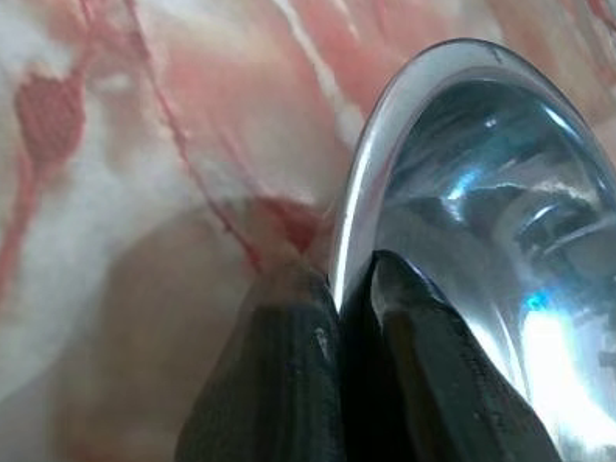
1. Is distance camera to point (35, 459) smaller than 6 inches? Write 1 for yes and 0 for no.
1
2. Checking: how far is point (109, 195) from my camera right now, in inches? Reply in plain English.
From the viewpoint of this photo, point (109, 195) is 5.1 inches away.
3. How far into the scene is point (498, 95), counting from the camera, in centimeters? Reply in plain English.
Point (498, 95) lies at roughly 16.1 centimeters from the camera.
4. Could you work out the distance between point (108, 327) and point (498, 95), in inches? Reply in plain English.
Measured point to point, point (108, 327) and point (498, 95) are 4.3 inches apart.
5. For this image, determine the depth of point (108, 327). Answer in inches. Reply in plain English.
In camera coordinates, point (108, 327) has a depth of 4.7 inches.
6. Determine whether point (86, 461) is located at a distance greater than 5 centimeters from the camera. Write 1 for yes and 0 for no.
1
